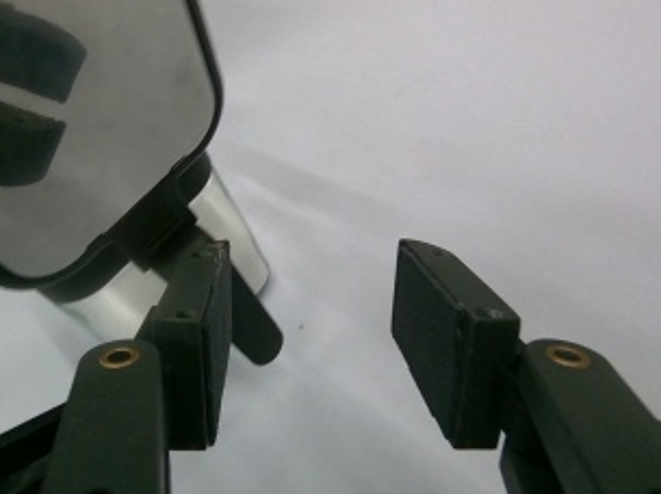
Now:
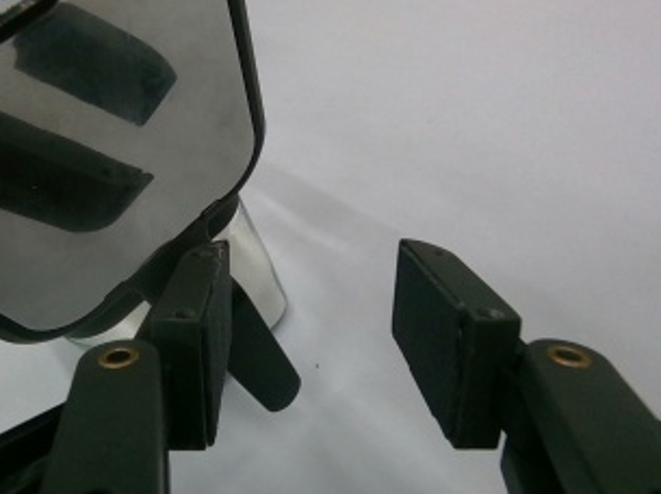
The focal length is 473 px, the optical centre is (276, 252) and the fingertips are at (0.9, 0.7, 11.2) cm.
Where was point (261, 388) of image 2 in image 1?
[249, 349]
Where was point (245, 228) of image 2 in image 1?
[220, 196]
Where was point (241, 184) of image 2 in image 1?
[206, 143]
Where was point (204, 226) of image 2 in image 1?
[176, 187]
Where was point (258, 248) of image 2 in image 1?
[236, 217]
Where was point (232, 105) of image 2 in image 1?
[188, 60]
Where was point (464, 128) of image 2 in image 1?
[432, 100]
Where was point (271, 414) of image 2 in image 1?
[258, 368]
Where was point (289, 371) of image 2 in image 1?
[275, 333]
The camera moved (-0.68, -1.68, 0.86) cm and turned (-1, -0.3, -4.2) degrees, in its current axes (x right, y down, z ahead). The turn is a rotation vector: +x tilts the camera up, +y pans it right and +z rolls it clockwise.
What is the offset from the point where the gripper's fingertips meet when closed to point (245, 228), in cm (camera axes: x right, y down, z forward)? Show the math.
Match in image 1: (220, 196)
Lens distortion: small
With the camera's turn undone = (220, 196) rotated by (1, 0.3, 4.2) degrees = (227, 184)
Parallax in y = 184 − 228 = -44 px
Pixels from centre = 184 − 252 = -68 px
Depth = (focal length × move down − pixels from centre × move ahead) / parallax = (473 × (-1.68) − (-68) × 0.86) / (-44) = (-794.64 − (-58.48)) / (-44) = -736.16 / (-44) = 16.7 cm
Right of the camera = (x − centre x) × depth / focal length = (245 − 276) × 16.7 / 473 = -1.1 cm
Down from the camera = (y − centre y) × depth / focal length = (228 − 252) × 16.7 / 473 = -0.8 cm
Offset = (right, down, depth) − fingertips = (-1.1, -0.8, 16.7) − (0.9, 0.7, 11.2) = (-2.0, -1.5, 5.5) cm
Is that point where the fingertips would close? no
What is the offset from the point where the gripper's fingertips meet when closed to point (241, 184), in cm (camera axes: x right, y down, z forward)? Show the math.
Match in image 1: (206, 143)
Lens distortion: small
With the camera's turn undone = (206, 143) rotated by (1, 0.3, 4.2) degrees = (217, 130)
Parallax in y = 130 − 184 = -54 px
Pixels from centre = 130 − 252 = -122 px
Depth = (focal length × move down − pixels from centre × move ahead) / parallax = (473 × (-1.68) − (-122) × 0.86) / (-54) = (-794.64 − (-104.92)) / (-54) = -689.72 / (-54) = 12.8 cm
Right of the camera = (x − centre x) × depth / focal length = (241 − 276) × 12.8 / 473 = -0.9 cm
Down from the camera = (y − centre y) × depth / focal length = (184 − 252) × 12.8 / 473 = -1.8 cm
Offset = (right, down, depth) − fingertips = (-0.9, -1.8, 12.8) − (0.9, 0.7, 11.2) = (-1.8, -2.5, 1.6) cm
Is that point where the fingertips would close? no
